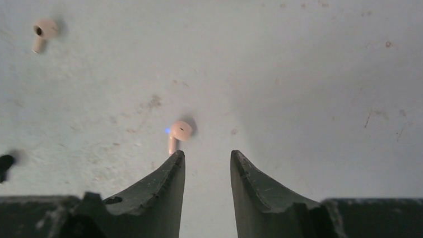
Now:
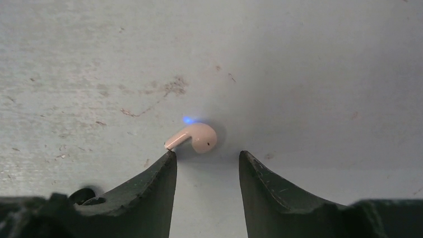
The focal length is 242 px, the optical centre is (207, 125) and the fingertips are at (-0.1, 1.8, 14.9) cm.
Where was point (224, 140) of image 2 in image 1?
[197, 129]
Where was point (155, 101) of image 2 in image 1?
[145, 117]
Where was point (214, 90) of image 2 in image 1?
[178, 96]
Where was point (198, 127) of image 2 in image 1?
[176, 123]
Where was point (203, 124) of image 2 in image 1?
[179, 121]
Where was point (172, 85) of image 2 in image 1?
[152, 102]
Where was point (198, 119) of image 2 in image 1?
[175, 119]
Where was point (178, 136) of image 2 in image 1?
[168, 138]
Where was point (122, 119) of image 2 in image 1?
[128, 136]
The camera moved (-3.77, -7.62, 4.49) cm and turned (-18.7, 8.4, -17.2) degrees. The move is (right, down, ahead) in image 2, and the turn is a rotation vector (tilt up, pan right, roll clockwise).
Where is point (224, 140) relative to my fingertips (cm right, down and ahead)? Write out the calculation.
In image 1: (197, 129)
Lens distortion: small
Without the rotation = (197, 129) rotated by (18.7, -8.4, 17.2) degrees = (171, 39)
Disparity in y = 39 - 140 = -101 px
Pixels from centre = 39 - 125 = -86 px
Depth = (focal length * move down - pixels from centre * move ahead) / disparity = (242 * (-7.62) - (-86) * 4.49) / (-101) = (-1844.04 - (-386.14)) / (-101) = -1457.9 / (-101) = 14.4 cm
Right of the camera = (x - centre x) * depth / focal length = (224 - 207) * 14.4 / 242 = 1.0 cm
Down from the camera = (y - centre y) * depth / focal length = (140 - 125) * 14.4 / 242 = 0.9 cm
From the fingertips = (right, down, depth) - fingertips = (1.0, 0.9, 14.4) - (-0.1, 1.8, 14.9) = (1.1, -0.9, -0.5) cm
Between the fingers? yes
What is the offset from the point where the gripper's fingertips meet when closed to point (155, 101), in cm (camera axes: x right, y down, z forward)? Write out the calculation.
In image 1: (145, 117)
Lens distortion: small
Without the rotation = (145, 117) rotated by (18.7, -8.4, 17.2) degrees = (118, 5)
Disparity in y = 5 - 101 = -96 px
Pixels from centre = 5 - 125 = -120 px
Depth = (focal length * move down - pixels from centre * move ahead) / disparity = (242 * (-7.62) - (-120) * 4.49) / (-96) = (-1844.04 - (-538.8)) / (-96) = -1305.24 / (-96) = 13.6 cm
Right of the camera = (x - centre x) * depth / focal length = (155 - 207) * 13.6 / 242 = -2.9 cm
Down from the camera = (y - centre y) * depth / focal length = (101 - 125) * 13.6 / 242 = -1.3 cm
From the fingertips = (right, down, depth) - fingertips = (-2.9, -1.3, 13.6) - (-0.1, 1.8, 14.9) = (-2.8, -3.1, -1.3) cm
Between the fingers? no
